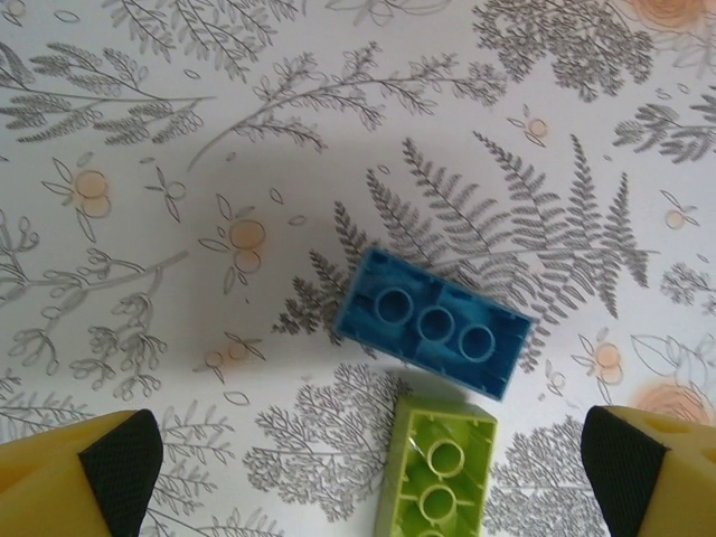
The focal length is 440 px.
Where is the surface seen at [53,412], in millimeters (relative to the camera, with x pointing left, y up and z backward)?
(109, -51, -153)

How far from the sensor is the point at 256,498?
0.530 feet

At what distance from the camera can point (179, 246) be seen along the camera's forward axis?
0.160 m

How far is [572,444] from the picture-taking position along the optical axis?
0.179 meters

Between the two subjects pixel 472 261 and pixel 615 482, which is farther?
pixel 472 261

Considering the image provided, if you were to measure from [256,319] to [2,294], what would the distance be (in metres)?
0.088

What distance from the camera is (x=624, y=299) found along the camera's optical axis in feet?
0.603

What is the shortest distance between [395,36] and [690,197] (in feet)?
0.478

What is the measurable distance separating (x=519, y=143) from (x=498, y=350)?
8.5 centimetres

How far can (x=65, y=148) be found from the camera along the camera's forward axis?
0.155 metres

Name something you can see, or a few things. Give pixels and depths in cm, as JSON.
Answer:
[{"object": "blue brick", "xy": [434, 322], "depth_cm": 15.3}, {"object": "table", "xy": [168, 168], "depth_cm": 16.0}]

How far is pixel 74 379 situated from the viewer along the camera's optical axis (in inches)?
6.07

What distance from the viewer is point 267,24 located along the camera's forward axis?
16.6 cm

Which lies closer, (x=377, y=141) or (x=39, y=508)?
(x=39, y=508)

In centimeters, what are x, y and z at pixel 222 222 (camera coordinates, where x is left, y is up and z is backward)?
(5.2, 1.8, -16.2)

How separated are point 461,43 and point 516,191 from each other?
0.065 m

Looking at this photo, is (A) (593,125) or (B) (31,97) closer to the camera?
(B) (31,97)

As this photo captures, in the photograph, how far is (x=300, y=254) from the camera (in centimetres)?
16.6
